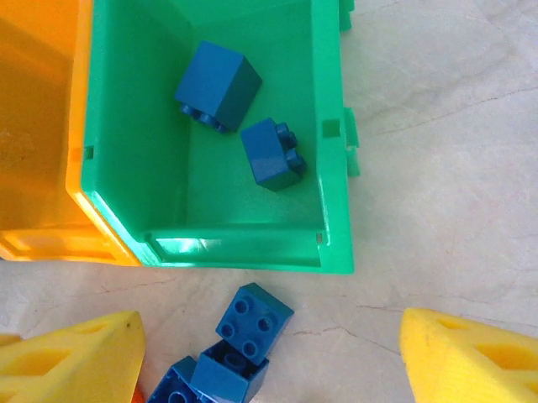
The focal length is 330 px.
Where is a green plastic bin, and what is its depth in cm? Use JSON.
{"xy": [171, 182], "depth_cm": 20.4}
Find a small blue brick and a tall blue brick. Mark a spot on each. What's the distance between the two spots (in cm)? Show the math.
Small blue brick: at (255, 319), depth ≈ 18.1 cm
Tall blue brick: at (174, 389), depth ≈ 19.5 cm
Difference in the image plane ≈ 6.8 cm
Depth difference = 19.5 − 18.1 = 1.4 cm
Distance = √(difference in the image plane² + depth difference²) = √(6.8² + 1.4²) = 6.9 cm
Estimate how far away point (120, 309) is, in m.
0.238
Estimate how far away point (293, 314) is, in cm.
19.4
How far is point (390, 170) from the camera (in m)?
0.184
